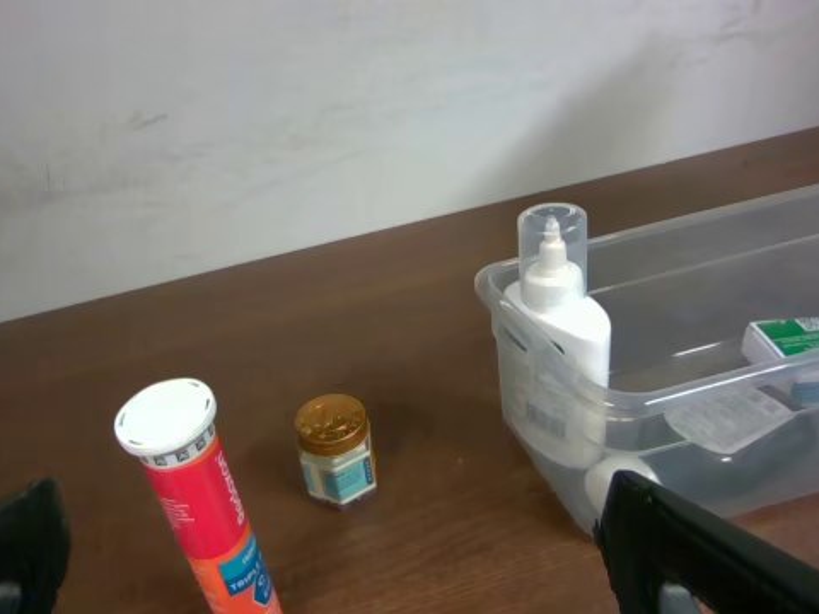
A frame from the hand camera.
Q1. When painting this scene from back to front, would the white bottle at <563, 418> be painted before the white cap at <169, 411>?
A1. yes

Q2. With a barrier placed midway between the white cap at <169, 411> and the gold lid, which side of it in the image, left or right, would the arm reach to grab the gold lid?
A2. right

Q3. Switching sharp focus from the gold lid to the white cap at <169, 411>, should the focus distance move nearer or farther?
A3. nearer

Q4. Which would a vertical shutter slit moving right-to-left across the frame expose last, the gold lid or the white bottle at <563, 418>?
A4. the gold lid

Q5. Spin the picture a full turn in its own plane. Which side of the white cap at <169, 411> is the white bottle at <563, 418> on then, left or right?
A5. right

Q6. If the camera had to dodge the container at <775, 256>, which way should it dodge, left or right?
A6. left

